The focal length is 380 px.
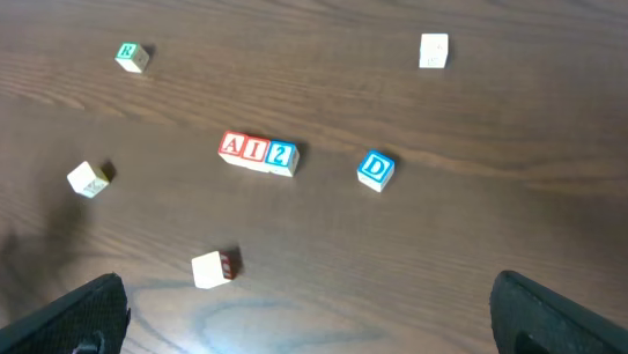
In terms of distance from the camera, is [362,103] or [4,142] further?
[4,142]

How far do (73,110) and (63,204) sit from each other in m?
0.149

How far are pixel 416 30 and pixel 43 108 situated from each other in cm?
56.5

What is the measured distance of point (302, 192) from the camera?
17.39 inches

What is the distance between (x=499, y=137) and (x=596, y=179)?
102mm

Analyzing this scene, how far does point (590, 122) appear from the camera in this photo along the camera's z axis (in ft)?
1.360

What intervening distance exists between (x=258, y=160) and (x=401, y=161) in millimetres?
165

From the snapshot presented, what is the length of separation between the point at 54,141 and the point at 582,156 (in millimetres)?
677

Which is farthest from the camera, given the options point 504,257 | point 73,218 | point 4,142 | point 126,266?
point 4,142

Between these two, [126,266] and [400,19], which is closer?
[126,266]

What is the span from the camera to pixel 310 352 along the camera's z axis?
382 mm

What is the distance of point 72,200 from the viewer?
19.34 inches

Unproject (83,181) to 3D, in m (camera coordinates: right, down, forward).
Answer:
(-0.290, 0.005, 0.463)

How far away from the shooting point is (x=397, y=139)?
0.445 m

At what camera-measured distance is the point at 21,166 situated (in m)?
0.527

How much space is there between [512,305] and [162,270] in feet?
1.392

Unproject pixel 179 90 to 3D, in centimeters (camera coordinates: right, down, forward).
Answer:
(-19.1, -12.3, 52.6)

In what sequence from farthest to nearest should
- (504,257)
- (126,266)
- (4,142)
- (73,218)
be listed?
(4,142), (73,218), (126,266), (504,257)

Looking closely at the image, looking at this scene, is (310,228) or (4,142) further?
(4,142)

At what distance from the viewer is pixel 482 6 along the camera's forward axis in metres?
0.489

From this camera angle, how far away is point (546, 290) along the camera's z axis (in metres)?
0.080

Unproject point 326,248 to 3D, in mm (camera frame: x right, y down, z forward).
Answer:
(14, 78, 415)

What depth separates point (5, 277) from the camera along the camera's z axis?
1.539 feet
